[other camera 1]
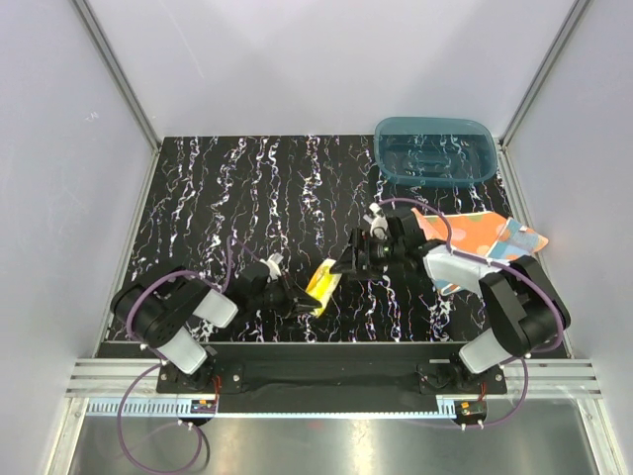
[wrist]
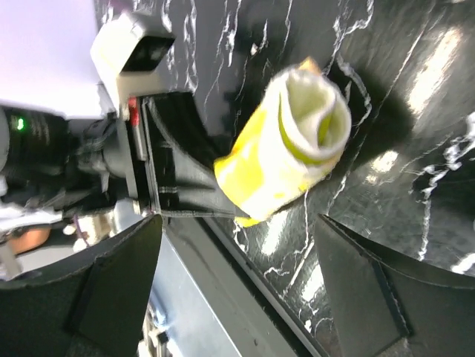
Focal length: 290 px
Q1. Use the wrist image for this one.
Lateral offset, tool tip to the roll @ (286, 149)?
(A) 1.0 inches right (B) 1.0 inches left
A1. (A)

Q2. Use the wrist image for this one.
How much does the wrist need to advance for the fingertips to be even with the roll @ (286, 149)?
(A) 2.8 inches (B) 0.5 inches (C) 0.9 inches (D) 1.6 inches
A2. (C)

